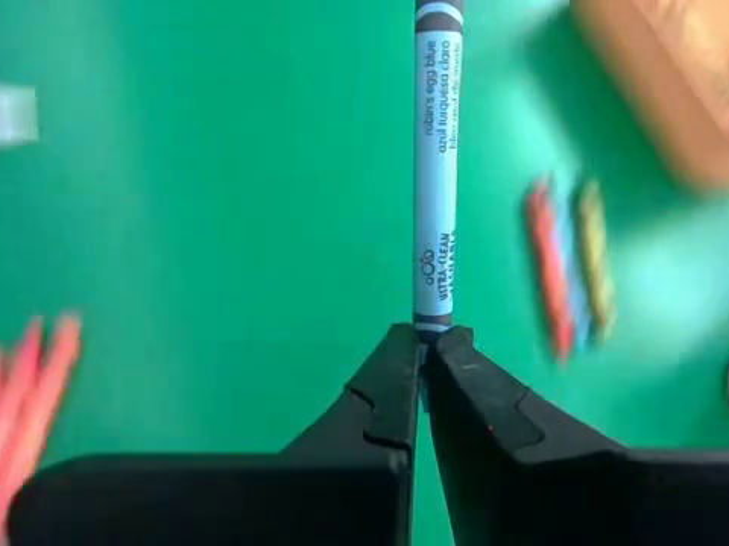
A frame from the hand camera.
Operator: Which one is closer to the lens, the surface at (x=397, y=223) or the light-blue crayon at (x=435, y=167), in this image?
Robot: the light-blue crayon at (x=435, y=167)
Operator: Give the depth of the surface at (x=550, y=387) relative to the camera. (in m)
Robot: around 0.232 metres
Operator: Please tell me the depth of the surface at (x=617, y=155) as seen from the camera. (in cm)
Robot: around 29.6 centimetres
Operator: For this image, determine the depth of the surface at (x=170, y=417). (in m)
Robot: around 0.186 metres
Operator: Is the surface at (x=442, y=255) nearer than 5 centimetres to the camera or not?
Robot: no
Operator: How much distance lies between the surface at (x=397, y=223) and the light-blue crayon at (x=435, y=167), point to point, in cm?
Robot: around 14.4 centimetres
